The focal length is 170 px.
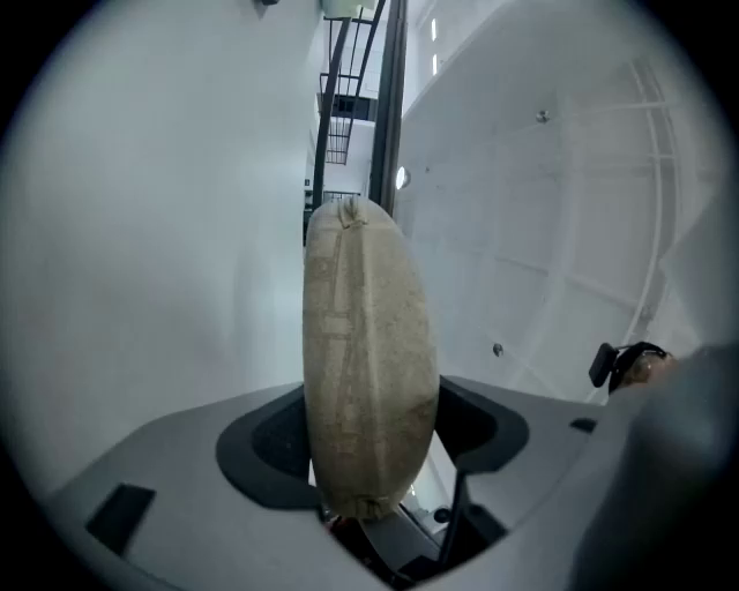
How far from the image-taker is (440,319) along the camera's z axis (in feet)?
9.13
